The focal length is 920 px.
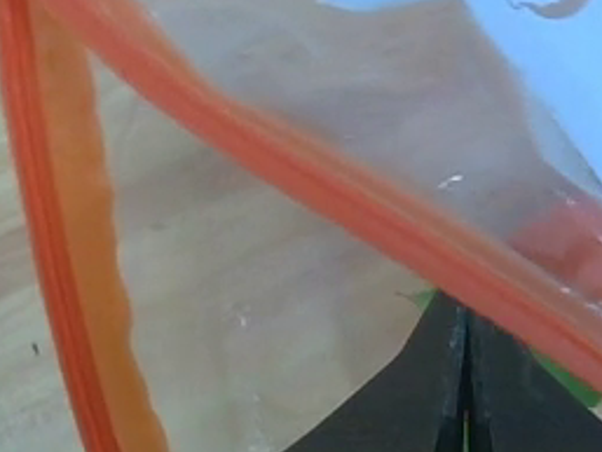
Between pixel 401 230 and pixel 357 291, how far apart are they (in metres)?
0.133

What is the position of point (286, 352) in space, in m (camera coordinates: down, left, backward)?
(0.031, 0.003, -0.231)

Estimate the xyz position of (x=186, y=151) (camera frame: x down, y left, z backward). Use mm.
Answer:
(-18, 27, -232)

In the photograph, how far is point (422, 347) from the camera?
0.114 metres

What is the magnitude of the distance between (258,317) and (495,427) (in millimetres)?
147

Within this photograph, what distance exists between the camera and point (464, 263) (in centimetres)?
10.1

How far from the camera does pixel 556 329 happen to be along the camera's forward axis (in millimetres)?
97

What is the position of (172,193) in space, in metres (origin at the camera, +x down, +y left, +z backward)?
(-0.008, 0.030, -0.231)

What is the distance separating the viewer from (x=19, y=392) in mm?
223

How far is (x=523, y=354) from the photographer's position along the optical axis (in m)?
0.109

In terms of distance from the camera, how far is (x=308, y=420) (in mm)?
231

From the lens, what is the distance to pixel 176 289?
229 mm

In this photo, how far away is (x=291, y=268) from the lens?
0.764 ft

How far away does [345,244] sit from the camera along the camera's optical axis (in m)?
0.235
